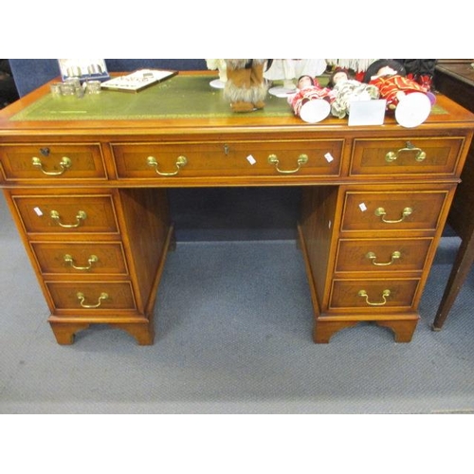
The estimate for the length of the central desk drawer seen at column 227, row 159 is 0.58 m.
The estimate for the length of the brass drawer handle seen at column 406, row 149 is 0.10 m.
A straight line from the brass drawer handle seen at column 406, row 149 to the central desk drawer seen at column 227, row 159 would be 0.45 m long.
Of the desk plinth base seen at column 131, row 328 and the central desk drawer seen at column 227, row 159, the one with the larger depth is the desk plinth base.
In camera coordinates, the brass drawer handle seen at column 406, row 149 has a depth of 1.45 m.
